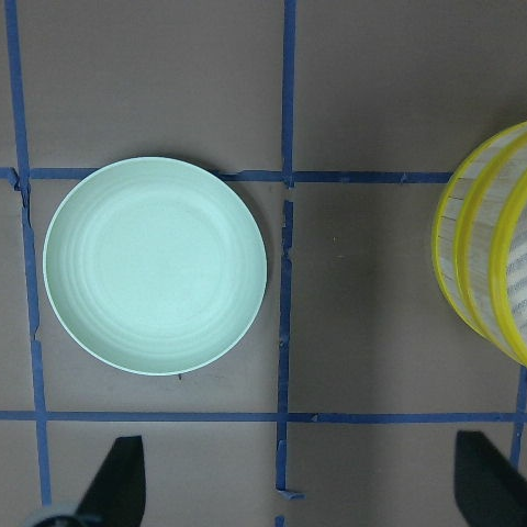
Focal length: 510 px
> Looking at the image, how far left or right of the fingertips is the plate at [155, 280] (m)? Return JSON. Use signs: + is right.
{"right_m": -0.111}
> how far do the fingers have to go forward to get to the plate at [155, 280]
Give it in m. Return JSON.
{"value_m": 0.327}
